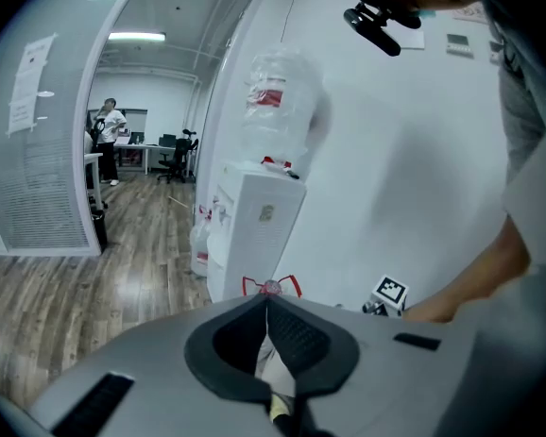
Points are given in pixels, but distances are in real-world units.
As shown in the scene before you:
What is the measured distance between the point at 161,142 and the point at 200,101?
1598 mm

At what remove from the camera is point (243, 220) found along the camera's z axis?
469 mm

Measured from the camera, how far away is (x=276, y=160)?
47.4 centimetres

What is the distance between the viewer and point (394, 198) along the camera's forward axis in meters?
0.33

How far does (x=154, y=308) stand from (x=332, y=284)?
1.00 metres

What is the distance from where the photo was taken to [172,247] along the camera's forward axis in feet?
3.74

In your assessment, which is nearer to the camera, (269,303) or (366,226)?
(269,303)

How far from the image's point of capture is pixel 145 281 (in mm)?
741

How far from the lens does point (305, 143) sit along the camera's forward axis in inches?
22.35

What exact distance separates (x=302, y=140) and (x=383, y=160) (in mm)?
284

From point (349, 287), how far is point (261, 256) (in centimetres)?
37.1

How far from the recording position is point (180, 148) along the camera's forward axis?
2.71m

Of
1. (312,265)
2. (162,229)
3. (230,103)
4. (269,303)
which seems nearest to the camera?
(269,303)

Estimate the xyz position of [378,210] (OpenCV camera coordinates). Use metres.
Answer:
(0.306, -0.024, 0.367)

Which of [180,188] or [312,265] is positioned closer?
[312,265]

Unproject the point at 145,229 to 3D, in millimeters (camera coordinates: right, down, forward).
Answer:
(-1369, 112, 1214)

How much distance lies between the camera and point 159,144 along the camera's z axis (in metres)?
2.94

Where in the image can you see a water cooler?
(257, 233)
